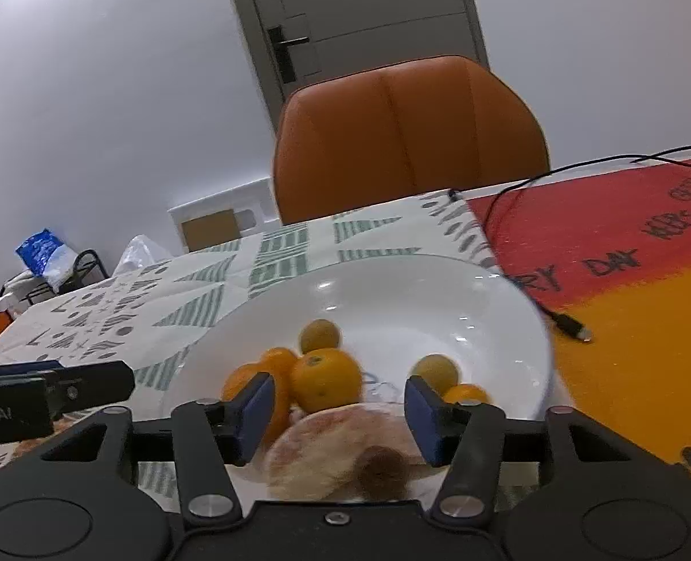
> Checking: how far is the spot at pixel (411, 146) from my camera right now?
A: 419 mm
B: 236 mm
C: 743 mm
C: 743 mm
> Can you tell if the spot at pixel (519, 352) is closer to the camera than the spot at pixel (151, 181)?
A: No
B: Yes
B: Yes
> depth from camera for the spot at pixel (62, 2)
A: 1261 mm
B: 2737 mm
A: 1261 mm
